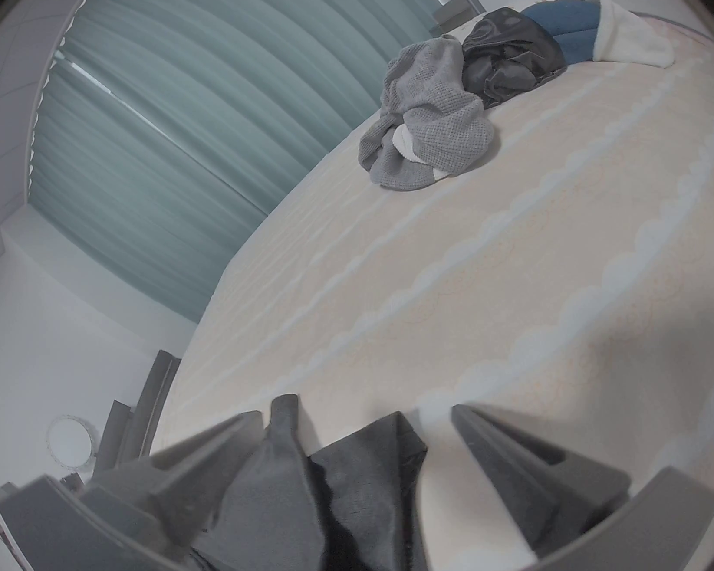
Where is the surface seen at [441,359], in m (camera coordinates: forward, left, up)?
(0.113, -0.046, -0.039)

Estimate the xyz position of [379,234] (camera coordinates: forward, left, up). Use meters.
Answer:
(0.226, -0.023, 0.051)

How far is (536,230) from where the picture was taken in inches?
4.39

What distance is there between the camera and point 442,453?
8.4 cm

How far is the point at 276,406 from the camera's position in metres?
0.177

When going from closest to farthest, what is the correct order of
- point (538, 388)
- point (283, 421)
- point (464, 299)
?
point (538, 388), point (464, 299), point (283, 421)

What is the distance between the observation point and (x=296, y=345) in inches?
8.60

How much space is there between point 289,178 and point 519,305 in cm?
150.0

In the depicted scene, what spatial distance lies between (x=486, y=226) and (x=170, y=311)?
2.816m

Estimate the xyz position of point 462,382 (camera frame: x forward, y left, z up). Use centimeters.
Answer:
(9.9, -5.2, -4.7)

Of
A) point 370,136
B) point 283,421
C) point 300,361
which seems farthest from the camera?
point 370,136

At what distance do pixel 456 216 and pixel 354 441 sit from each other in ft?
0.560

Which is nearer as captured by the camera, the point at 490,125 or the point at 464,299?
the point at 464,299

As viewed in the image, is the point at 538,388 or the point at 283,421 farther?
the point at 283,421

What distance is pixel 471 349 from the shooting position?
105 millimetres

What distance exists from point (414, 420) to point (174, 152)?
1.844m

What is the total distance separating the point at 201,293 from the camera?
6.294 ft

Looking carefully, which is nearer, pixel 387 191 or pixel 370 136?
pixel 387 191

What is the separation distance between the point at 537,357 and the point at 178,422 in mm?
689

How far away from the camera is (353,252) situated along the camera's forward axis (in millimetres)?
241

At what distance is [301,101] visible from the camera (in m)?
1.047

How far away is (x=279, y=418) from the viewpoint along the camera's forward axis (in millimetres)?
164

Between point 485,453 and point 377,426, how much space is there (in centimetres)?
5.9
